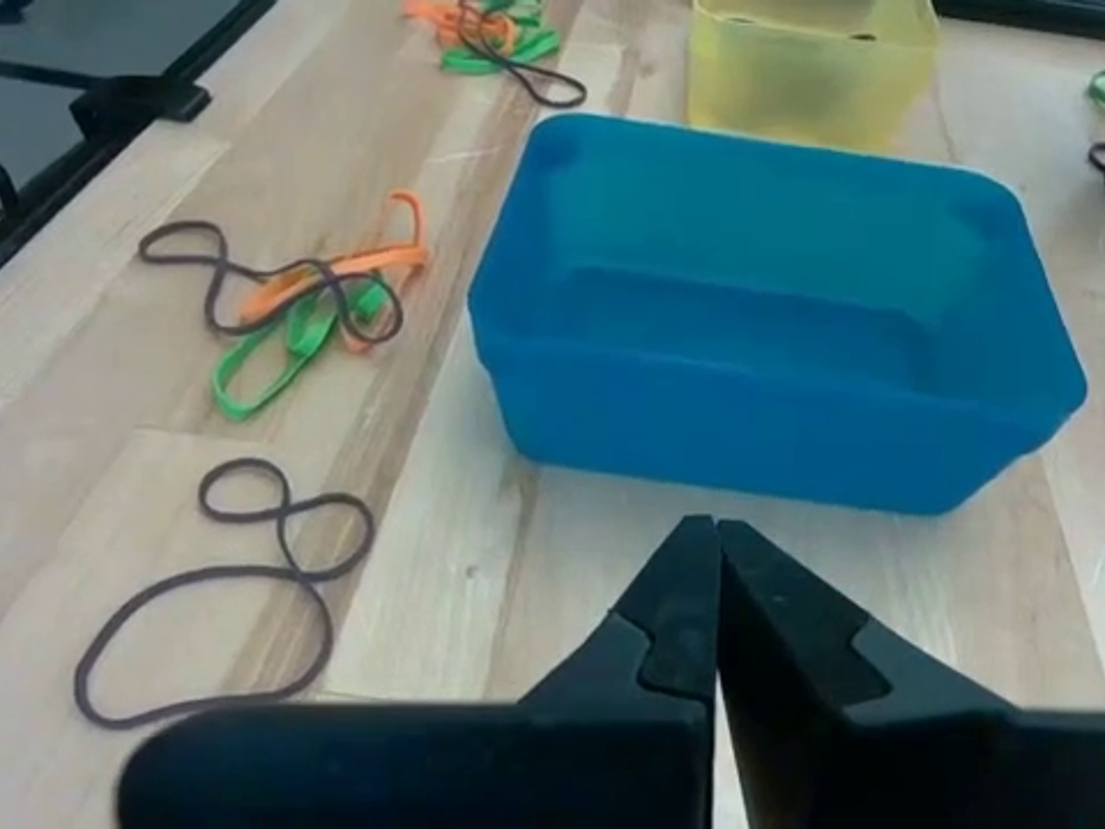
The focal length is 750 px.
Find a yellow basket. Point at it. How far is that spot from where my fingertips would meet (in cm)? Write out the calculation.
Where the fingertips would meet: pixel (722, 545), depth ≈ 10.9 cm
Yellow basket: pixel (809, 67), depth ≈ 37.1 cm
Forward = object depth − fingertip depth = 37.1 − 10.9 = 26.2 cm
Right of the fingertips ≈ 6.9 cm
Down from the fingertips ≈ -19.3 cm
Straight-line distance = √(forward² + right² + down²) = √(26.2² + 6.9² + (-19.3)²) = 33.3 cm
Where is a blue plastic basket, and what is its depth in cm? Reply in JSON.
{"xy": [767, 318], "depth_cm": 32.3}
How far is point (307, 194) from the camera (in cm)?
34.6
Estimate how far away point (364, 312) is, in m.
0.294
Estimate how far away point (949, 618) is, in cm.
24.3
